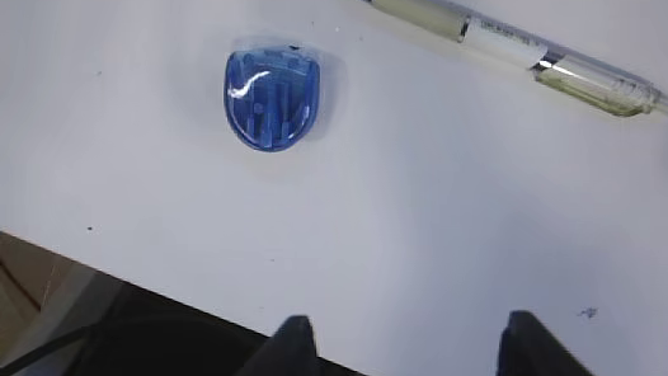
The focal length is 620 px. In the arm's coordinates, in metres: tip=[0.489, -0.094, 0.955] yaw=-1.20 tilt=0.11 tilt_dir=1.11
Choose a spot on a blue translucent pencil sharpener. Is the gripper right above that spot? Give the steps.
Blue translucent pencil sharpener: pixel (272, 84)
Where the gripper would land: (422, 135)
Gap right in the picture ≈ -0.062 m
Gap up in the picture ≈ 0.023 m
Picture right, in the arm's axes = (cos(yaw), sin(yaw)) = (cos(-1.20), sin(-1.20)) = (0.362, -0.932)
Picture up, in the arm's axes = (-sin(yaw), cos(yaw)) = (0.932, 0.362)
Move = gap right · picture right + gap up · picture up = -0.062 · (0.362, -0.932) + 0.023 · (0.932, 0.362) = (-0.001, 0.066) m
New position = tip + move = (0.489, -0.094) + (-0.001, 0.066) = (0.488, -0.028) m
Length of the move = √((-0.001)² + 0.066²) = 0.066 m
Lined up (within 0.02 m)? 0.066 ≥ 0.02, so no
